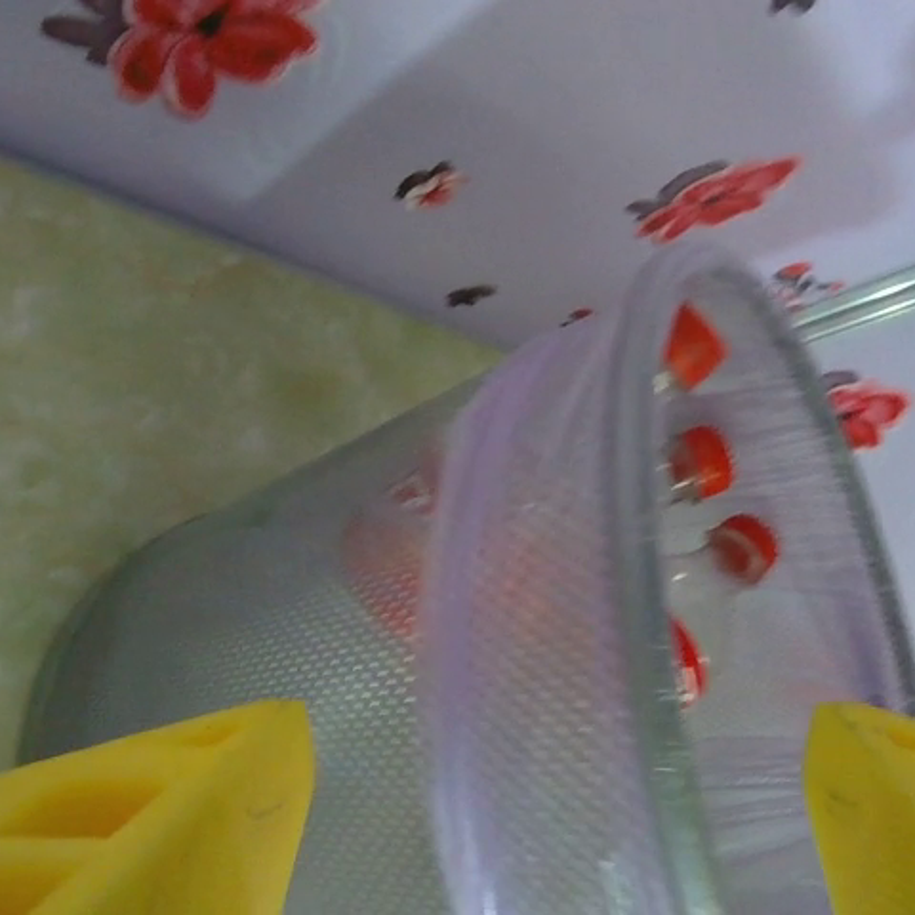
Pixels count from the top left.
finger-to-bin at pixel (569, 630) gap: 4.0 cm
